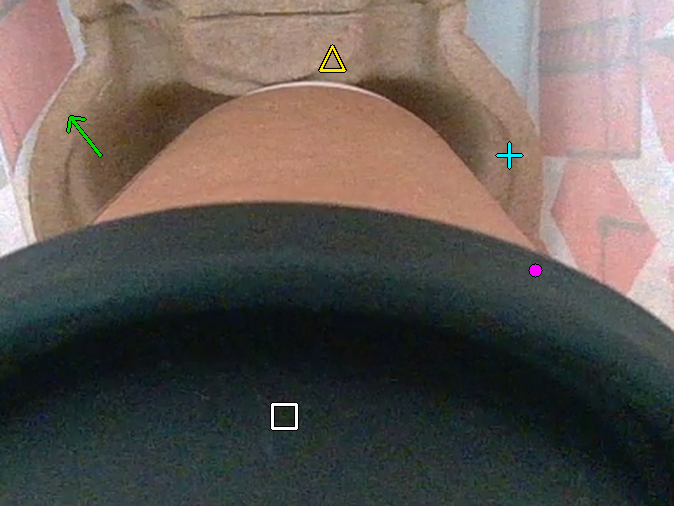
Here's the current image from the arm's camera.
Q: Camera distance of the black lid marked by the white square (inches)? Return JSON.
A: {"result_in": 2.1}
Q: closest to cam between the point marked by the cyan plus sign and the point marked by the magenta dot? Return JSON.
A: {"result": "point marked by the magenta dot"}
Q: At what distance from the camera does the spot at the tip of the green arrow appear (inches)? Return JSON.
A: {"result_in": 6.0}
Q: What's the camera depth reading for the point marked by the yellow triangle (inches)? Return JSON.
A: {"result_in": 6.1}
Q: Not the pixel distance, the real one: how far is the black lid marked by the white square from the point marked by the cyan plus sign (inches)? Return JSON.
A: {"result_in": 5.3}
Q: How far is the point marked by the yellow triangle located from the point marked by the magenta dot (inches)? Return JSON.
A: {"result_in": 4.2}
